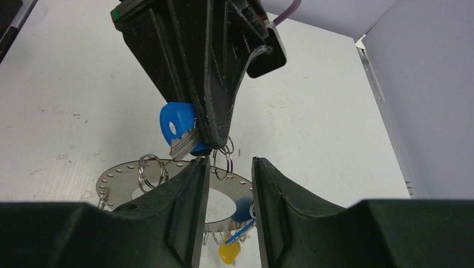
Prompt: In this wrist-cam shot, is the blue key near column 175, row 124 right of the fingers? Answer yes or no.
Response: no

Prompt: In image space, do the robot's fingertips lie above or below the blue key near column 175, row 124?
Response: below

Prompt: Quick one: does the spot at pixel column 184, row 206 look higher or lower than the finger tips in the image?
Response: lower

